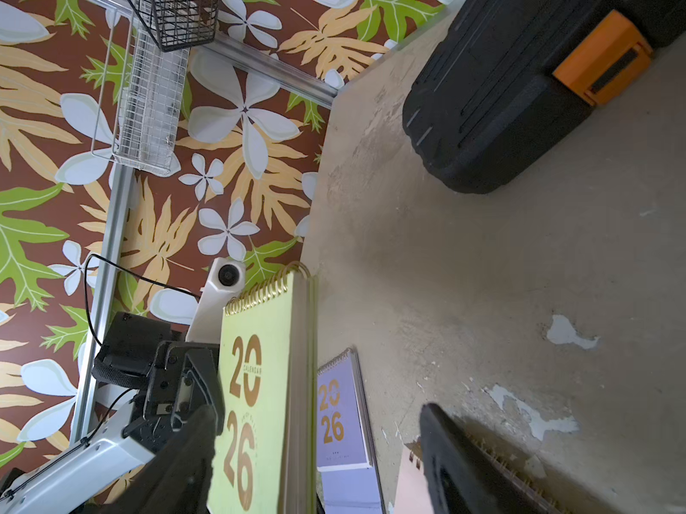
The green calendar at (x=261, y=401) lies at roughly 14 cm from the camera.
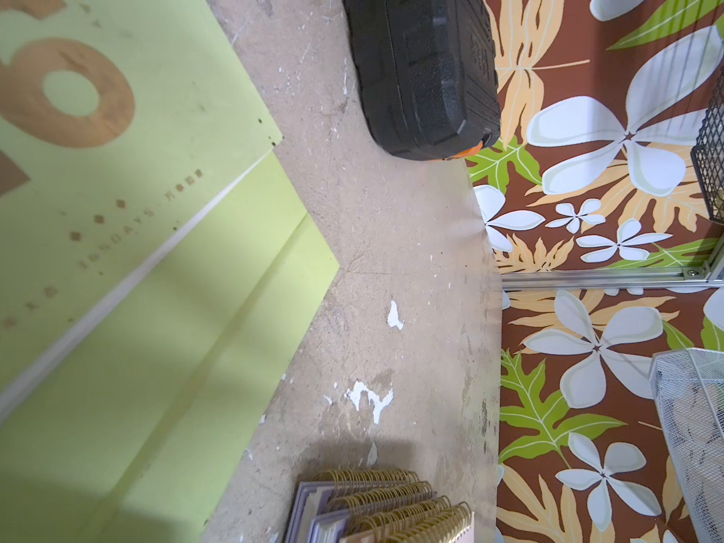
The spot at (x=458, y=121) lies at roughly 20 cm from the camera.
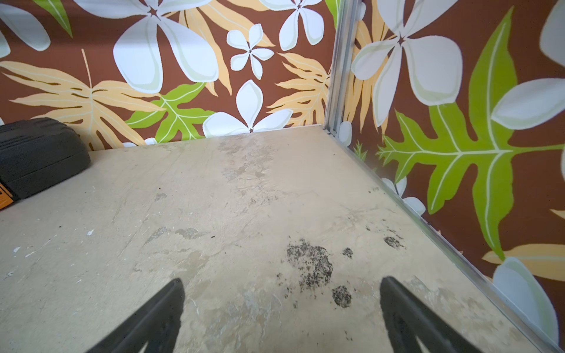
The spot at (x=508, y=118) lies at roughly 21 cm from the camera.
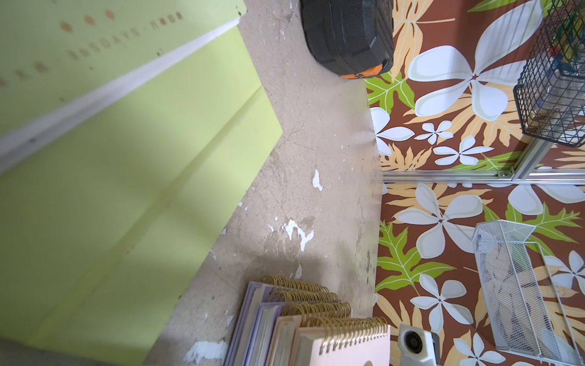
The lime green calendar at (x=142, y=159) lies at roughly 7 cm from the camera.
